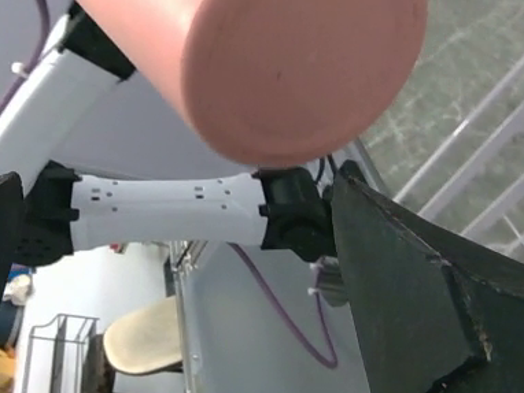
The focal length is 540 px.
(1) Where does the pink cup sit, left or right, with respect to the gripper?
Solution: Right
